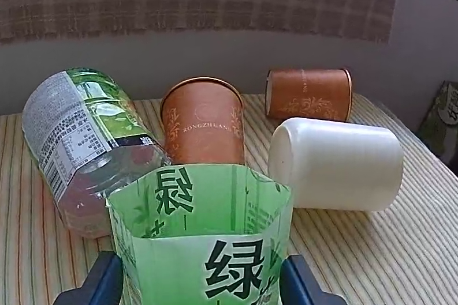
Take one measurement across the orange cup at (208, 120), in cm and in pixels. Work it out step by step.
Actual size ≈ 6.3 cm
Endpoints: (162, 122), (242, 120)
Size in pixels = √((242 − 162)² + (122 − 120)²) = 80 px
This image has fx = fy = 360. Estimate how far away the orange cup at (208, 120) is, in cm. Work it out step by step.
Distance = focal length × actual size ÷ size in pixels = 360 × 6.3 ÷ 80 = 28.4 cm
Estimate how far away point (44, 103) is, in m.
0.221
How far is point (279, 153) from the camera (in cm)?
27.3
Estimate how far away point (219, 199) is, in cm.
14.2
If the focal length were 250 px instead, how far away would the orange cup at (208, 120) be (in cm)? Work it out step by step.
Distance = focal length × actual size ÷ size in pixels = 250 × 6.3 ÷ 80 = 19.7 cm
